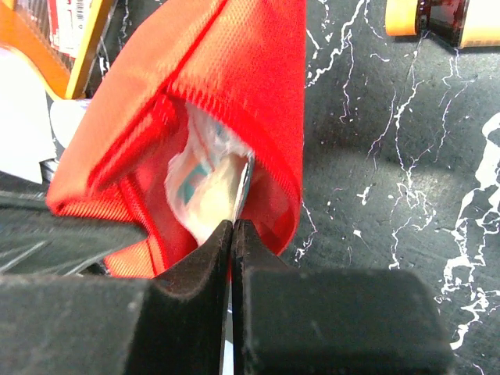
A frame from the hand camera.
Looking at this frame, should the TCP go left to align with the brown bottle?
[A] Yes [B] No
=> B
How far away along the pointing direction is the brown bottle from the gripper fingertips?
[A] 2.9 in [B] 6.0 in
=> A
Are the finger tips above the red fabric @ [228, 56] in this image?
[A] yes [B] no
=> B
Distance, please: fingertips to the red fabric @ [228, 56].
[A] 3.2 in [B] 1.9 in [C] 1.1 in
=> A
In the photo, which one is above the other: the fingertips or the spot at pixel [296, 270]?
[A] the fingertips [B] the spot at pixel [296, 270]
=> A
